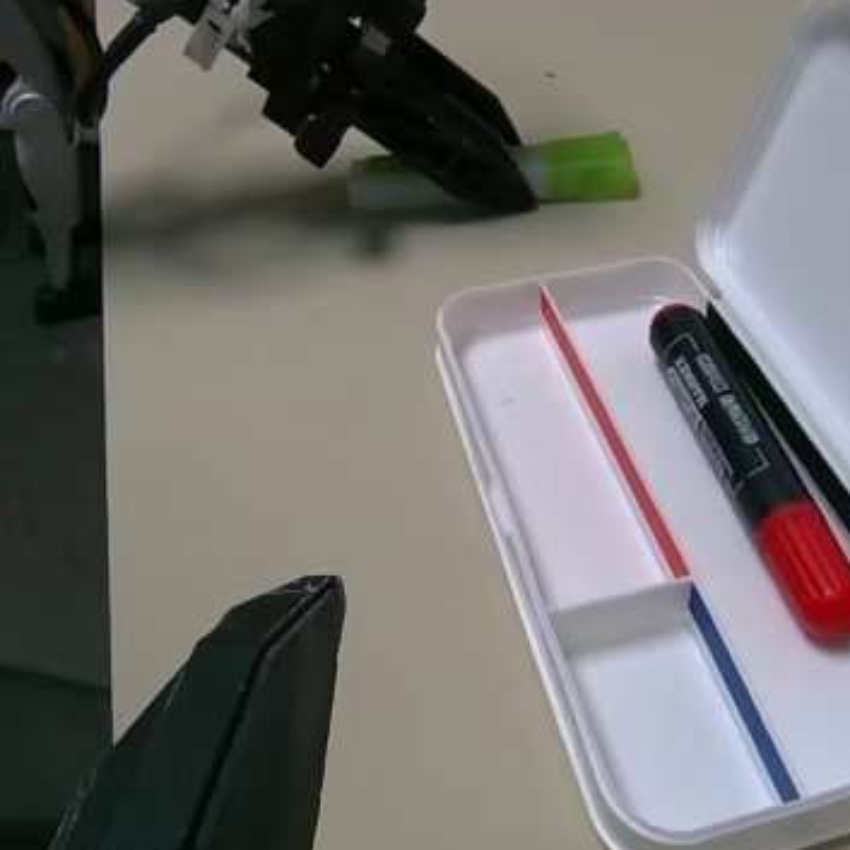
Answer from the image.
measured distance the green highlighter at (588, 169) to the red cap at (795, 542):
201 mm
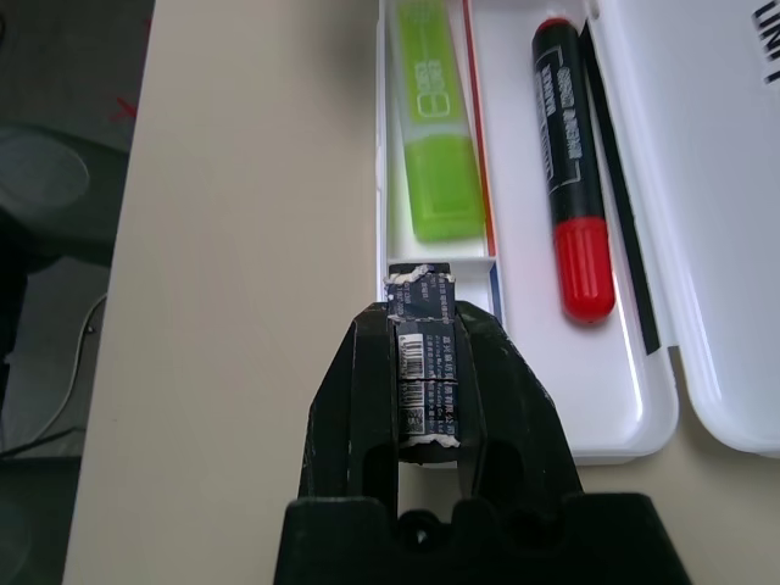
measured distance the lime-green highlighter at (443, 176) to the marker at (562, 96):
54 mm
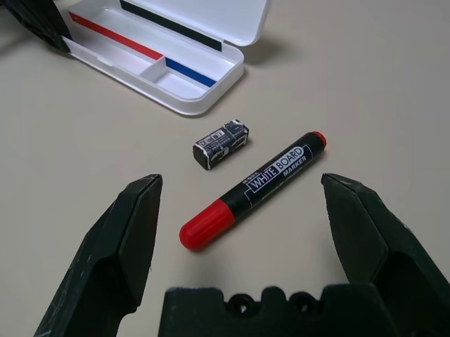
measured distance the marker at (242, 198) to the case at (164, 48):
181 mm
